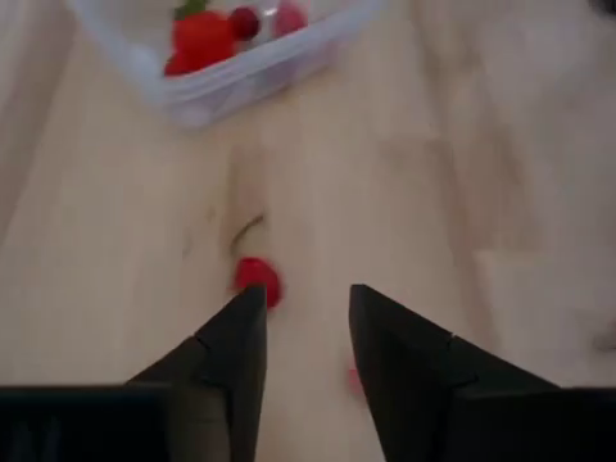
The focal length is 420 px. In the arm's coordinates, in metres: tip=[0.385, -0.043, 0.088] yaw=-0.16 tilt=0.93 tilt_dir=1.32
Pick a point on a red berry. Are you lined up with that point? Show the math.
Red berry: pixel (257, 273)
Where the gripper would land if lowered vertically: (268, 389)
Gap right in the image ≈ -0.007 m
Gap up in the image ≈ 0.046 m
Image right, in the arm's axes = (cos(yaw), sin(yaw)) = (cos(-0.16), sin(-0.16)) = (0.987, -0.159)
Image up, in the arm's axes = (-sin(yaw), cos(yaw)) = (0.159, 0.987)
Move = gap right × image right + gap up × image up = -0.007 × (0.987, -0.159) + 0.046 × (0.159, 0.987) = (0.000, 0.047) m
Goal = tip + move = (0.385, -0.043) + (0.000, 0.047) = (0.385, 0.004) m
Distance to move = √(0.000² + 0.047²) = 0.047 m
Lined up (within 0.02 m)? 0.047 ≥ 0.02, so no
